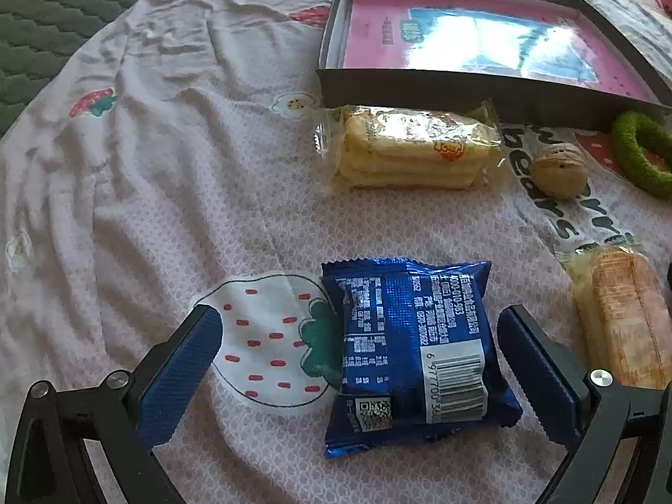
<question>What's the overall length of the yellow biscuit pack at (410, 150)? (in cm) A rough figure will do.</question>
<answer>I make the yellow biscuit pack at (410, 150) about 10 cm.</answer>
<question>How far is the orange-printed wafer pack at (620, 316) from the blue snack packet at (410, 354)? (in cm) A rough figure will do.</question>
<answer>8 cm or so.</answer>
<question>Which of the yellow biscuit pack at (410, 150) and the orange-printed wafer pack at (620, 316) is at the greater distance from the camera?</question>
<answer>The yellow biscuit pack is deeper.</answer>
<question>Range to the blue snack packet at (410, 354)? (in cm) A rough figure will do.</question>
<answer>Around 10 cm.</answer>
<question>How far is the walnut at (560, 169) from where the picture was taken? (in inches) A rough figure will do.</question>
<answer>6 in.</answer>
